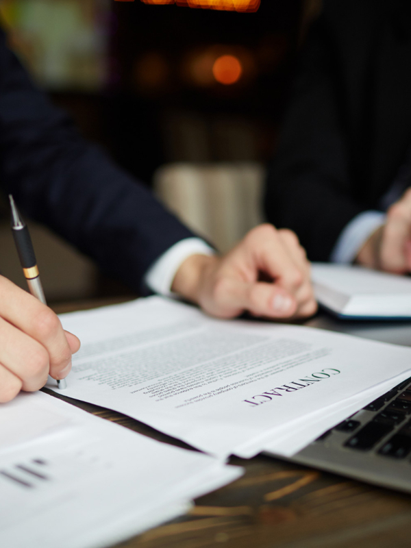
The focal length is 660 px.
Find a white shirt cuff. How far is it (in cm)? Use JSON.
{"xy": [173, 264], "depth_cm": 59.7}
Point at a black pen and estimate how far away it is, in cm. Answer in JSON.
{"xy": [28, 259], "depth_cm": 39.6}
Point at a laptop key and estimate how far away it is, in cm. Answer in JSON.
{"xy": [368, 436], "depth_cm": 33.4}
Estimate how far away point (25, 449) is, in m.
0.33
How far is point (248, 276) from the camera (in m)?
0.53
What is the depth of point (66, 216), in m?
0.65
